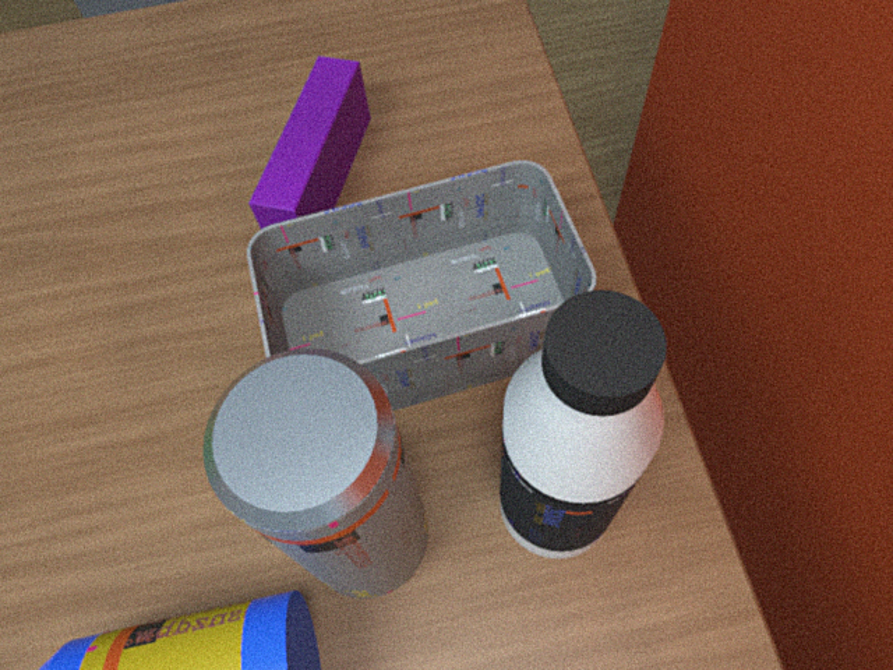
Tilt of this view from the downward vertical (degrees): 28
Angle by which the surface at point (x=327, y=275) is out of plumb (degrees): 1
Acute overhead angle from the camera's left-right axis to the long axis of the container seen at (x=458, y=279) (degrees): 16
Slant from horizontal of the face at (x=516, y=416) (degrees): 70
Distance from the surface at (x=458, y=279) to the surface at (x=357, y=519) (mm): 193
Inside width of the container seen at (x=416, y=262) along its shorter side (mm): 78
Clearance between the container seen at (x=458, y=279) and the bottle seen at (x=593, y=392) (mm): 39
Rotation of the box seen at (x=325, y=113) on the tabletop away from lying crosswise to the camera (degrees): 76
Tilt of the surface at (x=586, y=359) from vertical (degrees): 90
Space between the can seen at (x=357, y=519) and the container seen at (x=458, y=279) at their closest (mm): 27
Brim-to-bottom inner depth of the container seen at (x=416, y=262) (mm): 55
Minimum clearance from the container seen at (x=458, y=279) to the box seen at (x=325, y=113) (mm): 15
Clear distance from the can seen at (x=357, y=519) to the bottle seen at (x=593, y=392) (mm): 32
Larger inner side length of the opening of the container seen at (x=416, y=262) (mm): 139
